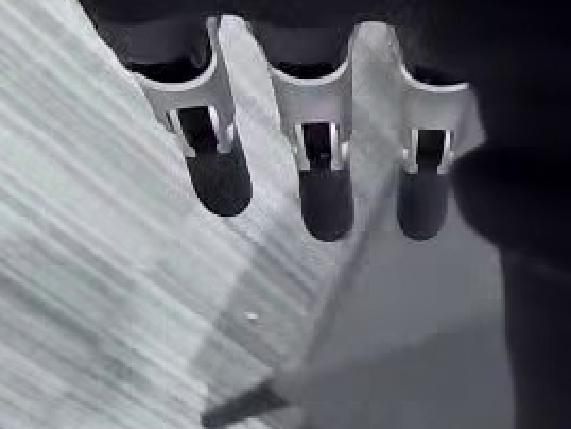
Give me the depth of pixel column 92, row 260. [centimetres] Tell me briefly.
Pixel column 92, row 260 lies at roughly 64.7 cm from the camera.
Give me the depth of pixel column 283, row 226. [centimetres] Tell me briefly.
Pixel column 283, row 226 lies at roughly 76.0 cm from the camera.
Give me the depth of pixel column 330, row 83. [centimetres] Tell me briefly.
Pixel column 330, row 83 lies at roughly 15.0 cm from the camera.
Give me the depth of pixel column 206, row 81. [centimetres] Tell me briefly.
Pixel column 206, row 81 lies at roughly 14.7 cm from the camera.
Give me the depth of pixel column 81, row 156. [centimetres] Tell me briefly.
Pixel column 81, row 156 lies at roughly 67.7 cm from the camera.
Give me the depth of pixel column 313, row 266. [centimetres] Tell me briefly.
Pixel column 313, row 266 lies at roughly 75.9 cm from the camera.
